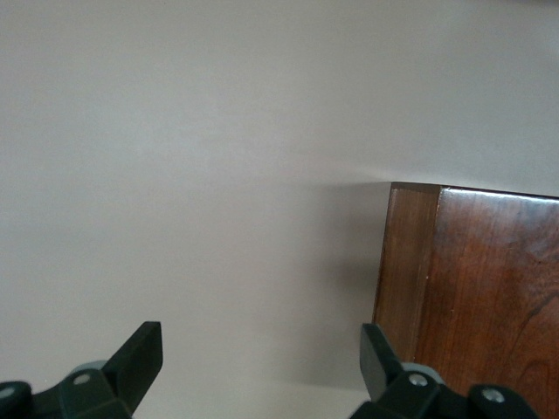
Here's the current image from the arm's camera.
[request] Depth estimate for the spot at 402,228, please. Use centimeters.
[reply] 52.7
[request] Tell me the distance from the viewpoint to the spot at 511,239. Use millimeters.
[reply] 404
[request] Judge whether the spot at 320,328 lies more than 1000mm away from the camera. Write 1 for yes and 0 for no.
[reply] 0
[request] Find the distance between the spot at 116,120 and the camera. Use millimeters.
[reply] 621
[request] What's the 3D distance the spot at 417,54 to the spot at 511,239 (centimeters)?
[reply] 36.3
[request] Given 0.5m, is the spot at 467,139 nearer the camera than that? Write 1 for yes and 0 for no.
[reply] 0
